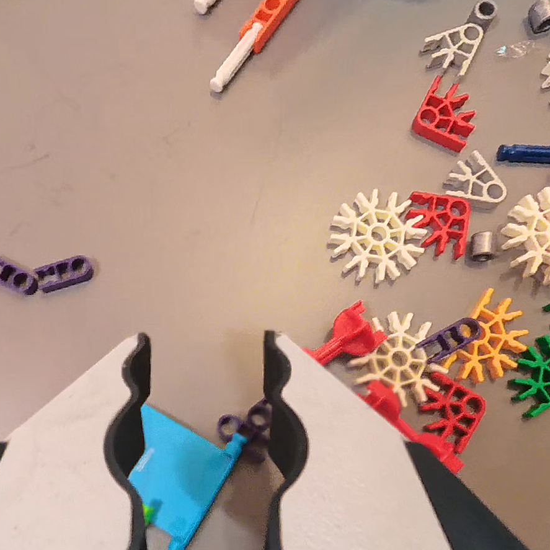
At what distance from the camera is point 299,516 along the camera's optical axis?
0.236 feet

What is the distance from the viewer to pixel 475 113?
24.7cm

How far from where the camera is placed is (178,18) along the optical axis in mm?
253

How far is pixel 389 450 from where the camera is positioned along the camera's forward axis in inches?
3.53

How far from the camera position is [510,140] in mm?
244

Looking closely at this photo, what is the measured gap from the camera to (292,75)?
0.811 ft

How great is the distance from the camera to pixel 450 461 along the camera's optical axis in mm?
178

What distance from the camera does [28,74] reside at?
0.238 m

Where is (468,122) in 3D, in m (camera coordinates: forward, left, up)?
(0.246, -0.078, 0.057)

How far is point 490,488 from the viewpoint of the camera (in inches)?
7.58
